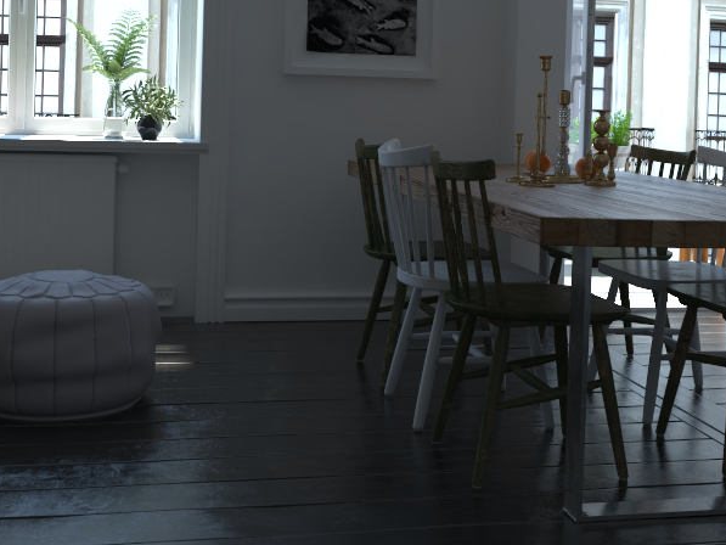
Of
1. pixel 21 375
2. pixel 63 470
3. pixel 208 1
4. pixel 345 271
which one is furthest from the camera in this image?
pixel 345 271

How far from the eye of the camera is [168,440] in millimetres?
3075

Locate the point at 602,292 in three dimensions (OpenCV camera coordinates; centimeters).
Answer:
(123, 10, 555)

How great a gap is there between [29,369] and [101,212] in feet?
4.88

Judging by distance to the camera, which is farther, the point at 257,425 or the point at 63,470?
the point at 257,425

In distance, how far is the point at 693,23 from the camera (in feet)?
45.0

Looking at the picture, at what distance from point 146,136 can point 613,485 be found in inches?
104

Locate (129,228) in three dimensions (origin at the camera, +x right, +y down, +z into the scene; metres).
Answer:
(-1.01, -0.19, 4.65)

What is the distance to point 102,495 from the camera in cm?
266

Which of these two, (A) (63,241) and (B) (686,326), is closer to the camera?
(B) (686,326)

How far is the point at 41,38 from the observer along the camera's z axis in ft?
15.8

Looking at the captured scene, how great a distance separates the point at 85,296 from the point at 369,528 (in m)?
1.21

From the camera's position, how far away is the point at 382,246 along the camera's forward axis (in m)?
3.89

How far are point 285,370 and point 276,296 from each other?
0.85m

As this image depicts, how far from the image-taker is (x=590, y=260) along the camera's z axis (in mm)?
2484

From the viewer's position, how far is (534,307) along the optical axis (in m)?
2.80

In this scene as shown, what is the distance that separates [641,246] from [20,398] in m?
1.84

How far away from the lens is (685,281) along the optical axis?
10.9ft

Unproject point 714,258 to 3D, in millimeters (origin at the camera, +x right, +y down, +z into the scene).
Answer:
(1197, -50, 3673)

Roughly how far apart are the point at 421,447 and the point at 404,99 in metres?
2.04

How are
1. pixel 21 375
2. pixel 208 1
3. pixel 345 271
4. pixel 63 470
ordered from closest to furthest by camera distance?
1. pixel 63 470
2. pixel 21 375
3. pixel 208 1
4. pixel 345 271

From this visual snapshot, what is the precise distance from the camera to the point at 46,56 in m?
4.82

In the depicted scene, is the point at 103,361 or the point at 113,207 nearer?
the point at 103,361
